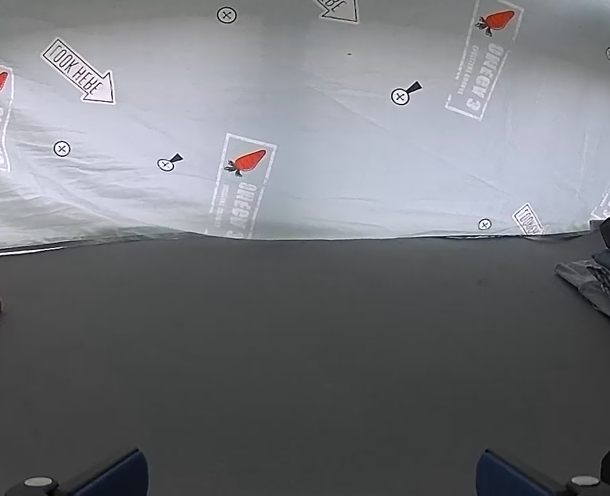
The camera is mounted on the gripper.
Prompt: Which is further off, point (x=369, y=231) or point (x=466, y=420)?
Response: Point (x=369, y=231)

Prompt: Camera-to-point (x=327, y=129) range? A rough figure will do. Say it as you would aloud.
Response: Seven hundred ninety-six millimetres

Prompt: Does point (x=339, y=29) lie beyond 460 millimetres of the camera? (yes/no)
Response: Yes

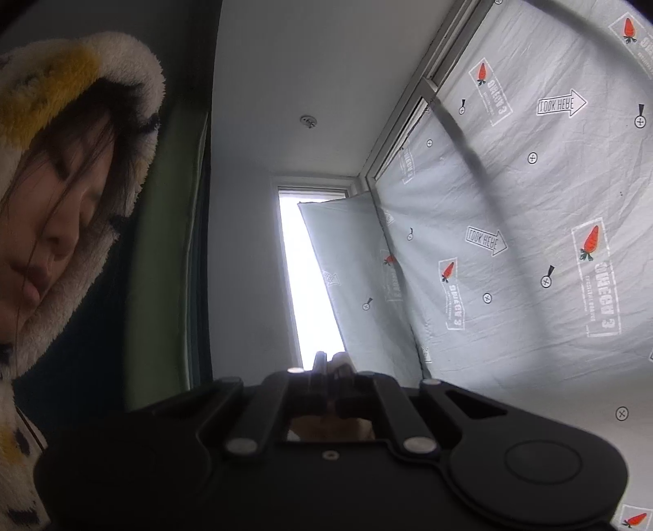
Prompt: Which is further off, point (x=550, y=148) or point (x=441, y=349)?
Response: Point (x=441, y=349)

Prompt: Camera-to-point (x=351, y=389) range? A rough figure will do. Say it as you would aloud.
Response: Ninety-five millimetres

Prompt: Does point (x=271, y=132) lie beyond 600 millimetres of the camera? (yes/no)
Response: Yes

